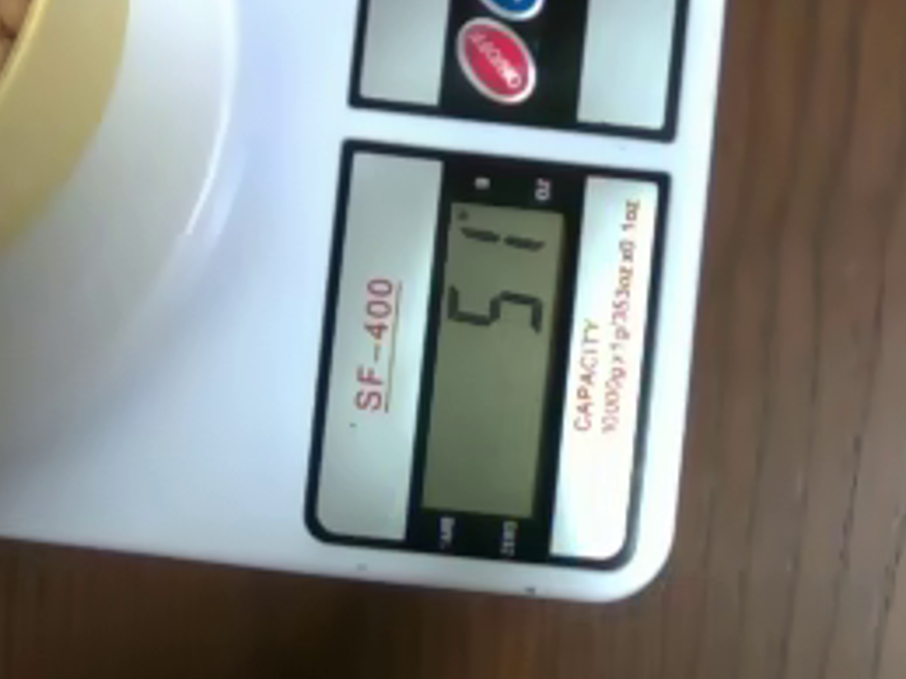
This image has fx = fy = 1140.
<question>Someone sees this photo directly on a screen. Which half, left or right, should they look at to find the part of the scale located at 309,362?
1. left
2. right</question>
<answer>1.</answer>
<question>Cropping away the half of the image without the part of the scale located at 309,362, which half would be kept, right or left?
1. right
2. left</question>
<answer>2.</answer>
